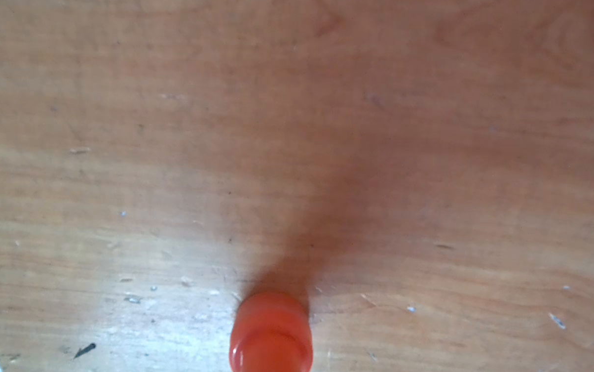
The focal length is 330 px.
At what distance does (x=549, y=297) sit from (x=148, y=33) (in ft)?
0.480

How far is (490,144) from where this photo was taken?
0.333ft

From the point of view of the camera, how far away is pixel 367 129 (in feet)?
0.322

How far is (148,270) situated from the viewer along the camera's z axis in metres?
0.105

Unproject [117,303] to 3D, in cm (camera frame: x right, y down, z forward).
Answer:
(-6.2, 3.7, 10.8)

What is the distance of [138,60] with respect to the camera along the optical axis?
0.090 meters

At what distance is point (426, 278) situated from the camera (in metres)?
0.112

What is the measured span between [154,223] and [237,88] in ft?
0.152

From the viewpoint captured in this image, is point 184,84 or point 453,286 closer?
point 184,84

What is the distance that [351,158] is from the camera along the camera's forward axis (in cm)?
10.0

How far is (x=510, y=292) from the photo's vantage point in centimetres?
11.5

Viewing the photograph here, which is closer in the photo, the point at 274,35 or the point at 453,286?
the point at 274,35

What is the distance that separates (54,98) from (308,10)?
74mm

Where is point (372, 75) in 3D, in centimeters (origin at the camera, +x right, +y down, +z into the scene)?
(2.0, -2.8, 9.5)

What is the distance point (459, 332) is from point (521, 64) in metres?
0.081

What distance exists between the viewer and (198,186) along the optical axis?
99 mm

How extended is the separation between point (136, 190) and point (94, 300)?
0.041 metres

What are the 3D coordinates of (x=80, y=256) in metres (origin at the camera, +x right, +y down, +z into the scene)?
(-0.071, 0.021, 0.103)

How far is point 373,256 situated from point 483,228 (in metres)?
0.035

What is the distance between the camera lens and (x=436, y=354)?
12.0cm
